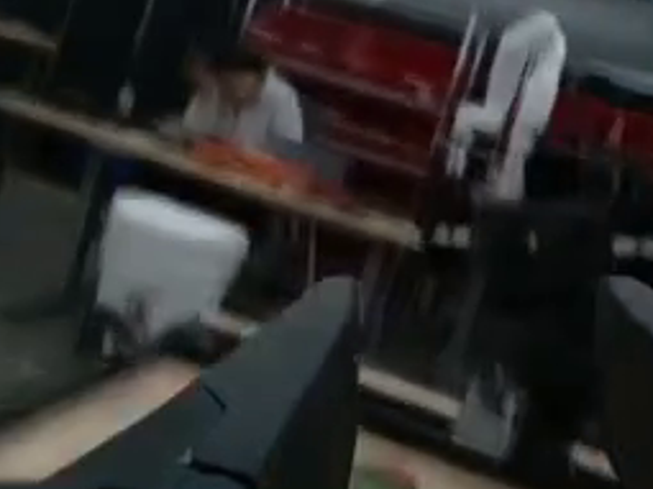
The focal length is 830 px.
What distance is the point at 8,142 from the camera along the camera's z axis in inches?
166.61

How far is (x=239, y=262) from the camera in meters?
2.790

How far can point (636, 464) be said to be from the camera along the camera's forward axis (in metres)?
0.091

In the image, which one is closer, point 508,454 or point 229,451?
point 229,451

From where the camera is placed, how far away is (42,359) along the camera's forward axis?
297.3 centimetres

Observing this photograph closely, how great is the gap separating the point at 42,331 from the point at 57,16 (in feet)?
6.934

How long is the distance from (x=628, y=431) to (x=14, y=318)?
3.365m

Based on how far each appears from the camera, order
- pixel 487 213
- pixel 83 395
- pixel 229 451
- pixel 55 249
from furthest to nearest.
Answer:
1. pixel 55 249
2. pixel 83 395
3. pixel 487 213
4. pixel 229 451

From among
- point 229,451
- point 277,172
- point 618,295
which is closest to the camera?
point 229,451

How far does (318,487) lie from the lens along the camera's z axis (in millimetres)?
82

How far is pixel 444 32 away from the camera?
4.264 metres

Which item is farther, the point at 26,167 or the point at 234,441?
the point at 26,167

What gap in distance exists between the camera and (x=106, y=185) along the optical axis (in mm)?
3399

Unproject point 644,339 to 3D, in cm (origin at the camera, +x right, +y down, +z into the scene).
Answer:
(3.4, 1.0, 8.7)

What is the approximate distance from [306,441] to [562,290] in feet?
1.750

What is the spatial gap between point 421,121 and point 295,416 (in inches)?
159.74

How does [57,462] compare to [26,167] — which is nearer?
[57,462]

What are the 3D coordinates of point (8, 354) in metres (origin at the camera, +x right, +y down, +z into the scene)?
(-1.052, 0.361, 2.922)

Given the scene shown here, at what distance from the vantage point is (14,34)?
392.3 centimetres

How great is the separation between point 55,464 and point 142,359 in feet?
0.674

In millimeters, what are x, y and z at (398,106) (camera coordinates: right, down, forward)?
(359, -685, 4049)

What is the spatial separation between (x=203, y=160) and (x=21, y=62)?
4.748ft

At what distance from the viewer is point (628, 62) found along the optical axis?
163.43 inches
